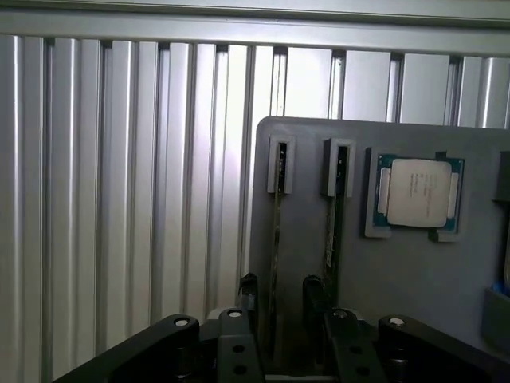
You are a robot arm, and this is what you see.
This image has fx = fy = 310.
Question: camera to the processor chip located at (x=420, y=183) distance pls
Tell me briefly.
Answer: Depth: 19.4 centimeters.

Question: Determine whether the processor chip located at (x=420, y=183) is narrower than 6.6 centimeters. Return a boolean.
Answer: True

